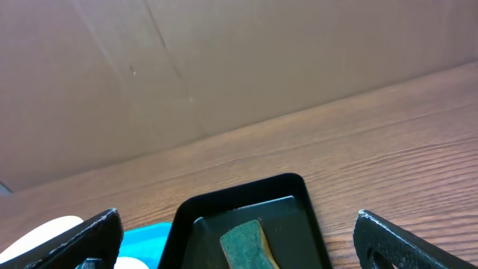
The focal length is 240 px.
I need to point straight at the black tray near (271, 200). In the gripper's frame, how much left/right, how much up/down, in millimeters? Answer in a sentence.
The in-plane displacement from the gripper axis to the black tray near (271, 200) amounts to 50 millimeters right and 167 millimeters down.

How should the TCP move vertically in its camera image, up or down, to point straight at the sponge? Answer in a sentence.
Seen from the hand camera, aiming at the sponge calls for a shift down.

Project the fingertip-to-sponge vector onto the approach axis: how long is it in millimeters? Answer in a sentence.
The forward distance from the fingertips along the gripper's pointing direction to the sponge is 122 millimeters.

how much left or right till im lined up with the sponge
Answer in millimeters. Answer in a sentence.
Measured sideways from the fingers, the position of the sponge is 8 millimeters right.

